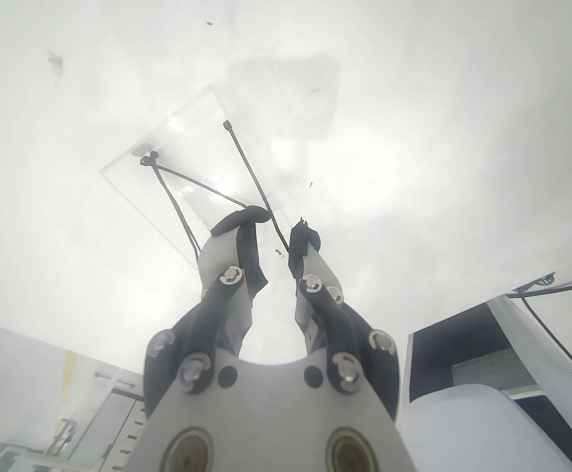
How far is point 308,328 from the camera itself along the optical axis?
0.251 ft

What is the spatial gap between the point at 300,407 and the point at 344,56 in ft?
0.553

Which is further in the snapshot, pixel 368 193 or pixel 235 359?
pixel 368 193

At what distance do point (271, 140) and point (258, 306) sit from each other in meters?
0.198

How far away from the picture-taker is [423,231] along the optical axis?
0.172 m

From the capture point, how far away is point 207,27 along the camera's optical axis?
114 mm

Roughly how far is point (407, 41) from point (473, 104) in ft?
0.184

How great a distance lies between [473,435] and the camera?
0.232 m

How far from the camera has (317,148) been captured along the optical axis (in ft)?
0.473

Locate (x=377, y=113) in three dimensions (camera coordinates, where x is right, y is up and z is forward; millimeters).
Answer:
(66, 78, 128)

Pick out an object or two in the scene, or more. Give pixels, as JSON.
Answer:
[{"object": "zip tie", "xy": [250, 170]}, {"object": "clear plate", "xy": [187, 120]}]

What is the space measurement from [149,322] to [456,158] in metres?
0.406

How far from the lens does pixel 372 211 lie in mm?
166

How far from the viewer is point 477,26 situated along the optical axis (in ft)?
0.336

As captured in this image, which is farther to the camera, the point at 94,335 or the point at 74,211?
the point at 94,335

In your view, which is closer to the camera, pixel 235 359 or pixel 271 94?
pixel 235 359

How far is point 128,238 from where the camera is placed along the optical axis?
21.4 centimetres

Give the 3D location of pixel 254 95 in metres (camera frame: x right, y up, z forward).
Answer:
(-0.014, 0.091, 0.130)
